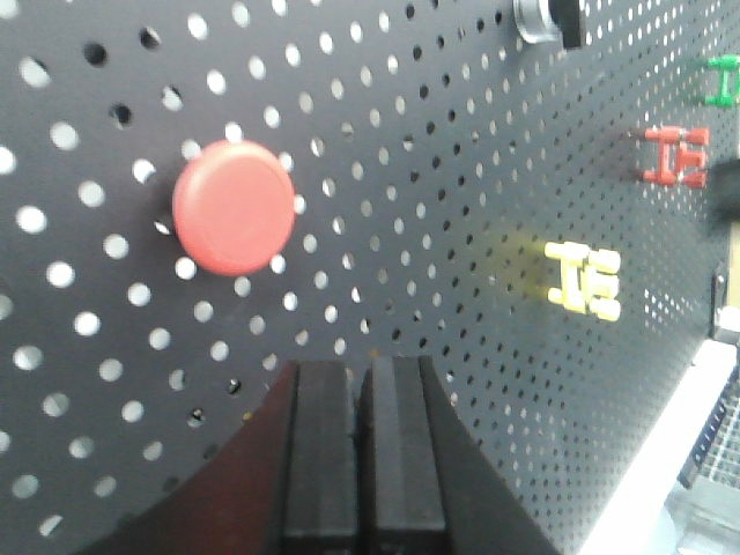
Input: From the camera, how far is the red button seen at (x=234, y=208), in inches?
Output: About 6.7in
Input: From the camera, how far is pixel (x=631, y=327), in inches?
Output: About 19.2in
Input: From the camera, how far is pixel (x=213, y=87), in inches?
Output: About 7.1in
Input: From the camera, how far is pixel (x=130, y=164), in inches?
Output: About 6.6in
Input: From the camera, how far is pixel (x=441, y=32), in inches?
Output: About 9.9in
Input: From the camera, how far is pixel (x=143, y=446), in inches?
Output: About 7.2in
